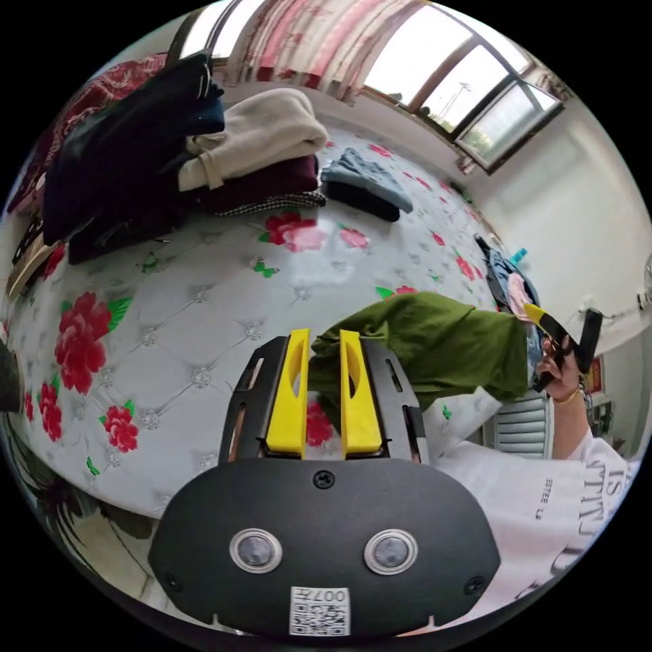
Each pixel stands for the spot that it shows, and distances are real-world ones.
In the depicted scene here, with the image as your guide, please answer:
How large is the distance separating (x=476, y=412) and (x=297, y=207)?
2.563 ft

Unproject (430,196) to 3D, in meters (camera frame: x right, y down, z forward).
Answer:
(0.648, -0.839, 0.916)

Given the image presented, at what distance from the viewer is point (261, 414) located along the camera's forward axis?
0.070 m

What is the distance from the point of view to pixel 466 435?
400 mm

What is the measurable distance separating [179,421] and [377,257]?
1.846 feet

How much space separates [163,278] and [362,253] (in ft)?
1.502

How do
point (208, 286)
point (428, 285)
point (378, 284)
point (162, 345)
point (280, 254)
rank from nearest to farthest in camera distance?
1. point (162, 345)
2. point (208, 286)
3. point (280, 254)
4. point (378, 284)
5. point (428, 285)

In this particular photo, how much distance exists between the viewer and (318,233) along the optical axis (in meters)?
0.439

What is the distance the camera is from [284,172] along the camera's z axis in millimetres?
289

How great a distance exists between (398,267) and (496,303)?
72.3 cm

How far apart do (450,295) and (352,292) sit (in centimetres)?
39.8

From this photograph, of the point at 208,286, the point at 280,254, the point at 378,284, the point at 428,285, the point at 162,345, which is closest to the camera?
the point at 162,345

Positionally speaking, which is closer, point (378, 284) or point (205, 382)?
point (205, 382)

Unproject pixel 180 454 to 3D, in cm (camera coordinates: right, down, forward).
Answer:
(-22.7, 19.2, 20.5)

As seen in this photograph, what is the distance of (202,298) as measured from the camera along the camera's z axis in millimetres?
296

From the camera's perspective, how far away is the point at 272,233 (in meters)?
0.392

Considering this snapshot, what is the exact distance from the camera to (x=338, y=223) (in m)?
0.479

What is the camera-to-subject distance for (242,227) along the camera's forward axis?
0.371m

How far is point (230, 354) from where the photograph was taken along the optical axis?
28.8 cm

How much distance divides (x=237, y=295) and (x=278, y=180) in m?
0.236

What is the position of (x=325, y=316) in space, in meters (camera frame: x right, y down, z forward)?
(-0.003, -0.029, 0.370)

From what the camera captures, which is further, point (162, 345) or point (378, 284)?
point (378, 284)

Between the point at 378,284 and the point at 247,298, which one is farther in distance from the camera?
the point at 378,284
